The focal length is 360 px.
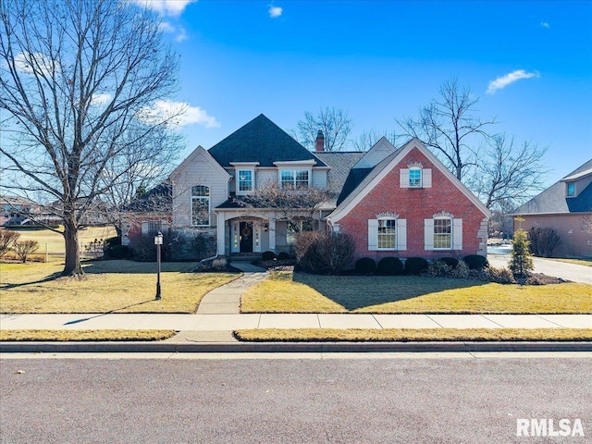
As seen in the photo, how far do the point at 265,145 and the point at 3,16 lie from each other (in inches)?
584

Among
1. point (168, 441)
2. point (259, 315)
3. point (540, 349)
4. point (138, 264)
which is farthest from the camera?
point (138, 264)

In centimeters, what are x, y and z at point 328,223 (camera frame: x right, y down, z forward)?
(167, 7, 1820)

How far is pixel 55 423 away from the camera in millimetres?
4434

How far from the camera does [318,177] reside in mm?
24234

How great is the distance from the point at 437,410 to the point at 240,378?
2930 mm

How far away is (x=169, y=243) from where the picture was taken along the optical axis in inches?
870

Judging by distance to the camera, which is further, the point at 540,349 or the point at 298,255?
the point at 298,255

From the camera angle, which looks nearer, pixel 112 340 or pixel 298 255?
pixel 112 340

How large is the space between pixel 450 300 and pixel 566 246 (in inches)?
958

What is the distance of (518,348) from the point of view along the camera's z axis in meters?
7.09

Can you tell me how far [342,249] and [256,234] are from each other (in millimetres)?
9241

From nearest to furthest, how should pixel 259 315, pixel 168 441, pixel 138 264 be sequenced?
pixel 168 441 < pixel 259 315 < pixel 138 264

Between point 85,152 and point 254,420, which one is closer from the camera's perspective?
point 254,420

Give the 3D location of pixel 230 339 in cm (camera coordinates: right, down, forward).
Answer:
(-136, 244, 745)

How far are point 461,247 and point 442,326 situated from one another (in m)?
10.5

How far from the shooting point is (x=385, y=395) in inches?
203

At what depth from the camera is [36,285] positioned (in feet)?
45.9

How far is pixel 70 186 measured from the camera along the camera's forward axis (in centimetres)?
1484

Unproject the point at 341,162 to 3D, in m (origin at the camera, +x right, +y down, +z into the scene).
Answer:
(3.43, -4.47, 26.84)

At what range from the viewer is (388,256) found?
57.3ft

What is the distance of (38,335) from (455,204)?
1704cm

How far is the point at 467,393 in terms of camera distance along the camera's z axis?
521cm
